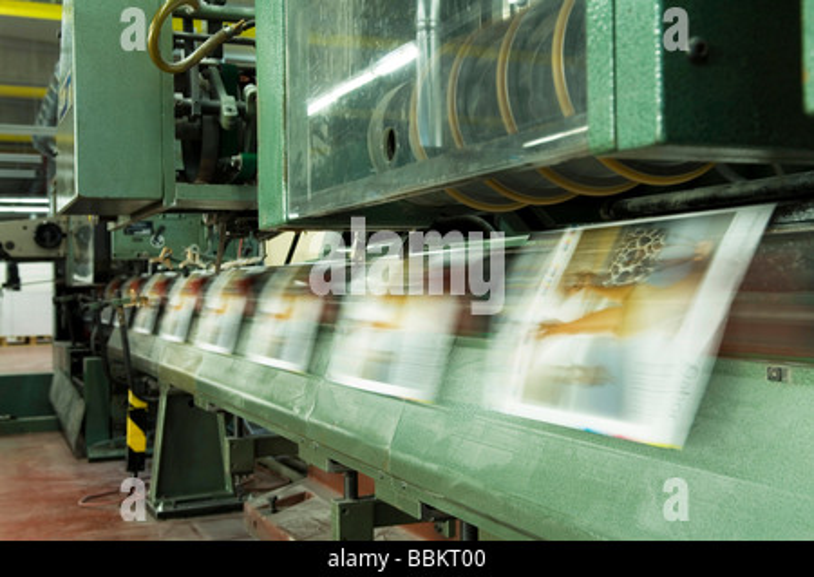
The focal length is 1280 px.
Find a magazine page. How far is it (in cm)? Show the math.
Position in the image: (621, 322)
Endpoints: (498, 409), (773, 207)
Size in pixels = sqrt((773 - 498)^2 + (409 - 207)^2) = 341 px
Physical size: about 34.0 cm
Depth = focal length * physical size / size in pixels = 1280 * 34.0 / 341 = 127.6 cm
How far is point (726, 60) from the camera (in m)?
1.13
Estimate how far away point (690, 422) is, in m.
1.23
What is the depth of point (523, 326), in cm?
134.6
